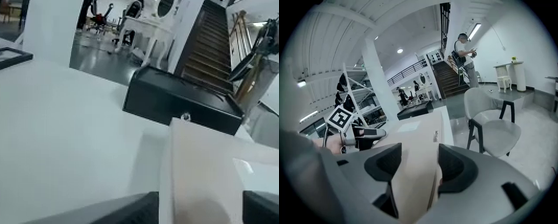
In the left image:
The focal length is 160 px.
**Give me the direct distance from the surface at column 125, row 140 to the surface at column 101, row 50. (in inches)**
I'd say 136.1 in.

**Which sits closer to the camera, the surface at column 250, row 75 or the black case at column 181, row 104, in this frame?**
Pretty sure it's the black case at column 181, row 104.

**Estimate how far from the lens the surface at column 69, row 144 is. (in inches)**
I'd say 9.1 in.

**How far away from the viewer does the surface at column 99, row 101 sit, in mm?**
Maybe 353 mm.

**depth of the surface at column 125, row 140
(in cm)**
Somewhere near 26.5 cm.

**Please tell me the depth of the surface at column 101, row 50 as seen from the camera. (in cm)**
336.6 cm or so.

